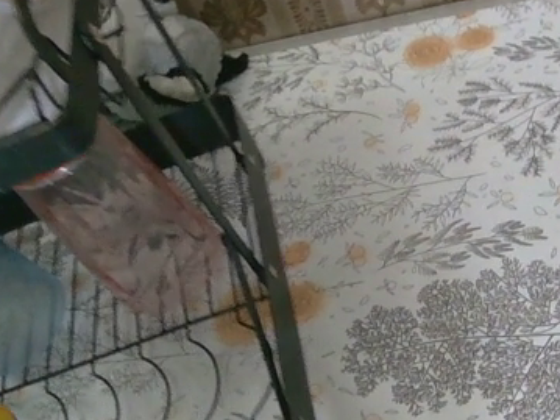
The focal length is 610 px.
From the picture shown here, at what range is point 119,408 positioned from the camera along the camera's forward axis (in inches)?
16.36

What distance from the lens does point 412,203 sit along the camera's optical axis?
42.5cm

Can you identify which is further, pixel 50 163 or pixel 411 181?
pixel 411 181

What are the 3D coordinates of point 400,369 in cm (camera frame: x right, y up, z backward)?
(7.2, -9.5, -36.2)

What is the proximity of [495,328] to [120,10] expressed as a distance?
0.386 meters

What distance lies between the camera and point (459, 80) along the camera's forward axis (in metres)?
0.475

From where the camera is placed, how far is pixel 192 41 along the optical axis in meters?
0.513

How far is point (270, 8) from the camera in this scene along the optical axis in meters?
0.586

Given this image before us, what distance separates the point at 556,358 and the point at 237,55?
0.424m

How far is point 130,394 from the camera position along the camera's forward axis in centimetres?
41.8

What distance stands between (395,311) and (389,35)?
267 millimetres

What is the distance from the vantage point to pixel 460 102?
462mm

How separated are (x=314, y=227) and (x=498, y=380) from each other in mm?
166

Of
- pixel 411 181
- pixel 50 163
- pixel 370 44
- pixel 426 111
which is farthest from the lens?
pixel 370 44

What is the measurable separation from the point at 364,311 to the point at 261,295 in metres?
0.074

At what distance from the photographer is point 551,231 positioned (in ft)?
1.233

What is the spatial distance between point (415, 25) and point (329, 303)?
0.271 meters

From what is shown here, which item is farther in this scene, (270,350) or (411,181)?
(411,181)

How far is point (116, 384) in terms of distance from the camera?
427 mm

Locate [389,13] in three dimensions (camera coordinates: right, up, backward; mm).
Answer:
(105, 189, -575)

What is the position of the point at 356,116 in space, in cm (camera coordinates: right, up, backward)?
(6.3, 7.6, -49.2)

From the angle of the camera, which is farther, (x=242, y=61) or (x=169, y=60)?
(x=242, y=61)

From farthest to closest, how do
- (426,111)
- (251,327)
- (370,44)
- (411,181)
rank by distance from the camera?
(370,44)
(426,111)
(411,181)
(251,327)
